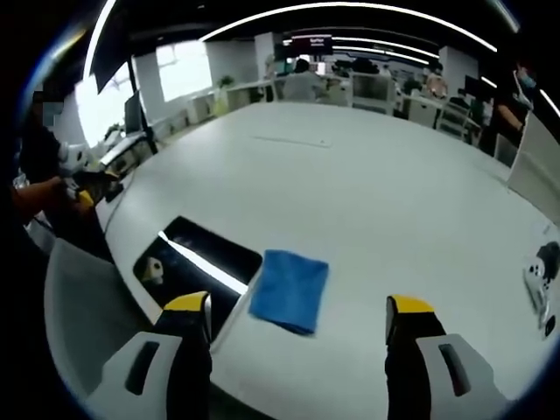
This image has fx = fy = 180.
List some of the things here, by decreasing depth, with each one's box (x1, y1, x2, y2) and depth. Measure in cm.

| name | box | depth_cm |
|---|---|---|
| green potted plant | [218, 75, 234, 89] | 356.9 |
| computer monitor | [316, 62, 326, 75] | 227.0 |
| gray chair | [271, 77, 286, 102] | 195.2 |
| gray chair | [350, 73, 396, 116] | 148.3 |
| black tablet | [133, 217, 262, 340] | 26.2 |
| blue cloth | [248, 250, 329, 335] | 21.1 |

